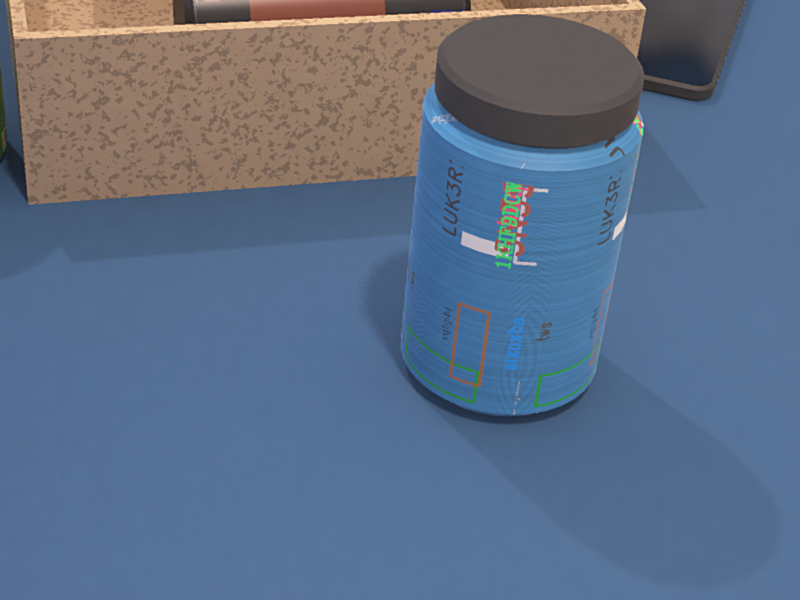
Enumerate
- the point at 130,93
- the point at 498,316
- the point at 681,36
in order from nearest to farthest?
the point at 498,316 < the point at 130,93 < the point at 681,36

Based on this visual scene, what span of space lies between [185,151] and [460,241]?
0.175m

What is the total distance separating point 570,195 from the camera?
467 millimetres

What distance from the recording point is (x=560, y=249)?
479 mm

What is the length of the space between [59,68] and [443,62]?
18.2 cm

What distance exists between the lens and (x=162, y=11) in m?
0.754

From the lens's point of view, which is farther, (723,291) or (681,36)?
(681,36)

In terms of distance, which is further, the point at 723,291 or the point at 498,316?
the point at 723,291

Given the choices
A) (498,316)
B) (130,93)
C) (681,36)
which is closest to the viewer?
(498,316)

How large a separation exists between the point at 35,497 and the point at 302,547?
88 millimetres

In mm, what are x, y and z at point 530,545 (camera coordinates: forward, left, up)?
(477, -42, -79)

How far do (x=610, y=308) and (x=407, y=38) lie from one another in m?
0.138

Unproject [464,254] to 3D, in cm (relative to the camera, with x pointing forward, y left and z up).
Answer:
(48.5, -2.1, 1.5)

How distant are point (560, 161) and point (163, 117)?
206 mm

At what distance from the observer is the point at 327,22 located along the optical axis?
0.598 m

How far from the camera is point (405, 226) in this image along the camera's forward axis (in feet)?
2.031

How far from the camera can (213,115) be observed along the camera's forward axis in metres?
0.608

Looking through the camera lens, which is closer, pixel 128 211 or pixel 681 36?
pixel 128 211

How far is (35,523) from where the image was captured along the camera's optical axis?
0.469 meters

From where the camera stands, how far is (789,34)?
31.27 inches

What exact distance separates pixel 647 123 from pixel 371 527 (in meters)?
0.303

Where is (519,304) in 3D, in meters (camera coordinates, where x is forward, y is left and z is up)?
(0.490, -0.039, -0.001)

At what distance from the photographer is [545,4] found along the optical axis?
0.730 m
